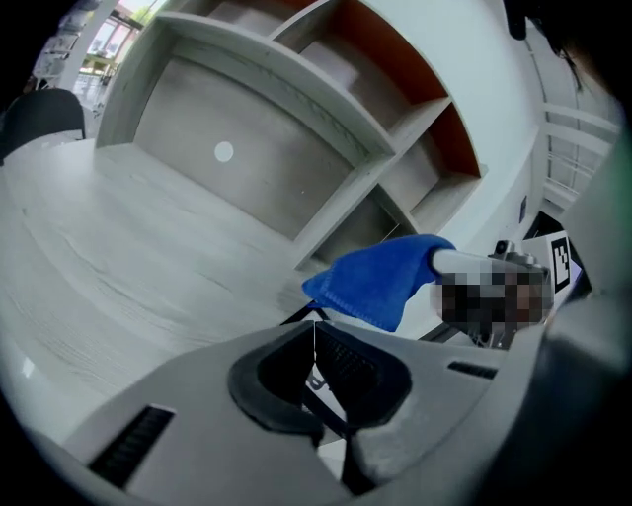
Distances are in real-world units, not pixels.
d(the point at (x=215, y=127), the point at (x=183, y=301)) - 39.1 centimeters
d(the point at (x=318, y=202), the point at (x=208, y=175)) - 30.8 centimeters
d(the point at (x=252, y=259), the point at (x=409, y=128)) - 42.9 centimeters
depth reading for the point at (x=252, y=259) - 27.6 centimeters
